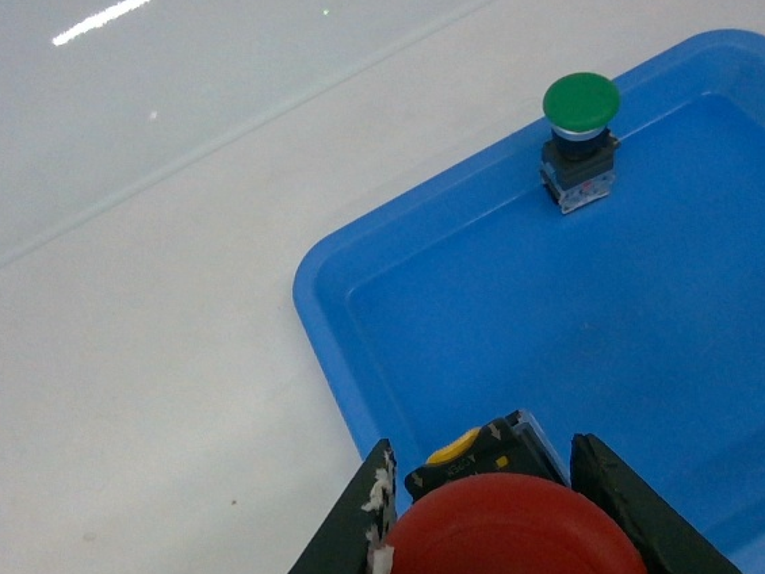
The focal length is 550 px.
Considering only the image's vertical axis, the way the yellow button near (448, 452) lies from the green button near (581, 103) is down.
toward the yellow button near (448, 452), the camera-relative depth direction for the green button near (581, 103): closer
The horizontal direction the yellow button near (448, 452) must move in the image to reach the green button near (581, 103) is right.
